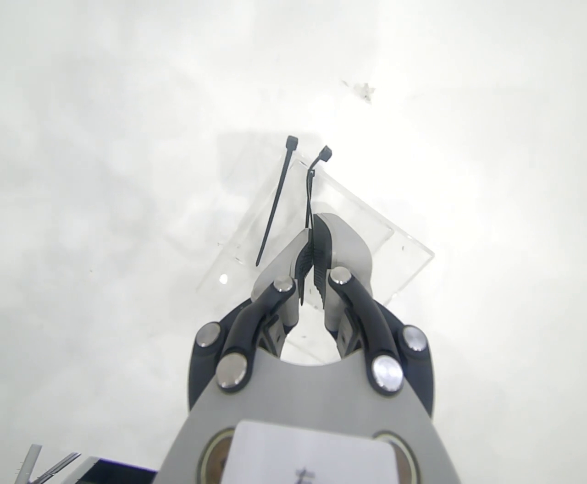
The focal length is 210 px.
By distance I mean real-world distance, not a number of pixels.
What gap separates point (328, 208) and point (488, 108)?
11.9 cm

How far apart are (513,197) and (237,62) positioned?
0.670 feet

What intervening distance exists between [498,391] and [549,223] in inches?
6.46

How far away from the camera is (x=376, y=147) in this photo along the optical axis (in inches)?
5.32

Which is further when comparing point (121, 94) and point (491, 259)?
point (491, 259)

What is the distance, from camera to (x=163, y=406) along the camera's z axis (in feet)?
0.626

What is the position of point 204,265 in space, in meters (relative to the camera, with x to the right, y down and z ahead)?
(-0.082, 0.030, 0.156)

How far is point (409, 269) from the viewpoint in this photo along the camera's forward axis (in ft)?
0.521

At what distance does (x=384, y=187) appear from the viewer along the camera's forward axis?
0.142 metres

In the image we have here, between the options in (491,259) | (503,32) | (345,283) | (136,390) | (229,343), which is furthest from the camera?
(136,390)

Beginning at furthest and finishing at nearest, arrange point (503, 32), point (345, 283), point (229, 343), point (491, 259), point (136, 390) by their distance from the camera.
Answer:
point (136, 390)
point (491, 259)
point (503, 32)
point (345, 283)
point (229, 343)

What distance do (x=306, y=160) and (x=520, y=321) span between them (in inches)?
8.74

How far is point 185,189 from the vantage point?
0.460 ft

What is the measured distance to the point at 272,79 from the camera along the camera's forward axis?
0.407 feet

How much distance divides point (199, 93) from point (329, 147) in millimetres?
86

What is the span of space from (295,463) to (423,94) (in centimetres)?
17.2

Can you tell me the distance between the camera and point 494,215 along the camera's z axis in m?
0.148

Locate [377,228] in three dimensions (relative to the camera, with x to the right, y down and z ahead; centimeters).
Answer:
(4.8, 0.1, 15.0)

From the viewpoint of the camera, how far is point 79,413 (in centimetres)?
19.1

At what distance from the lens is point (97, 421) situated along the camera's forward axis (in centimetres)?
19.4

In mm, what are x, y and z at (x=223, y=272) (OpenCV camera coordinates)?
(-68, 35, 157)

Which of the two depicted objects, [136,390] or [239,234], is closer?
[239,234]
